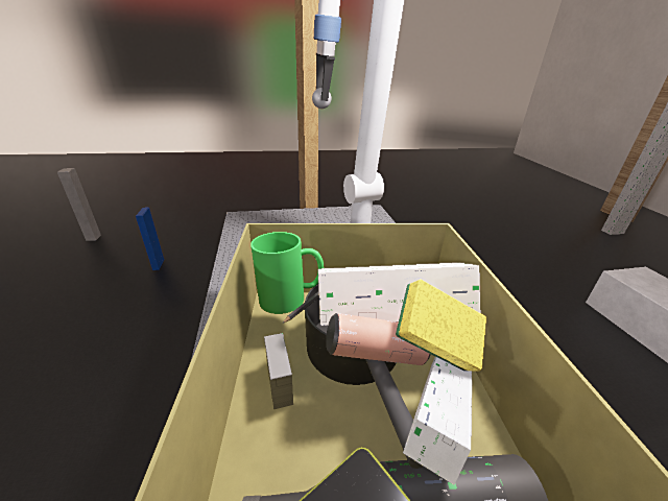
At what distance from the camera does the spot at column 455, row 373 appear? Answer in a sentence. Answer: It's about 38.4 centimetres away.
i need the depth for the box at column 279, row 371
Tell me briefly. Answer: Approximately 43.0 centimetres.
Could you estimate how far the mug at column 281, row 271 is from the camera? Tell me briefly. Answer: Depth: 48.7 centimetres.
